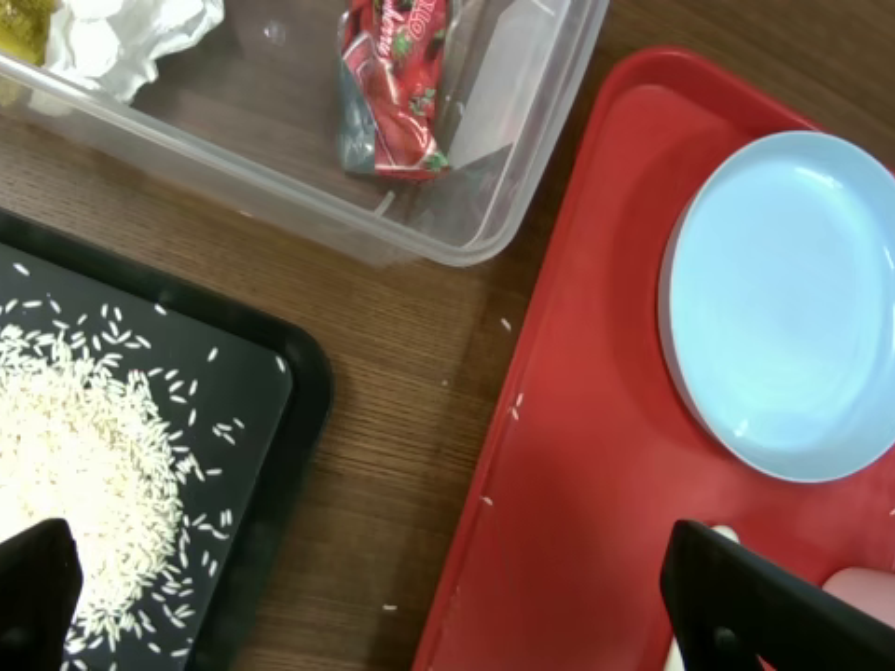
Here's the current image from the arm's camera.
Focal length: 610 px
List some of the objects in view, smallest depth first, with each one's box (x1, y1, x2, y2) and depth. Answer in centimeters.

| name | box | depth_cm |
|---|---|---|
| crumpled white wrapper | [32, 0, 224, 114] | 21.3 |
| red snack wrapper | [339, 0, 449, 181] | 24.7 |

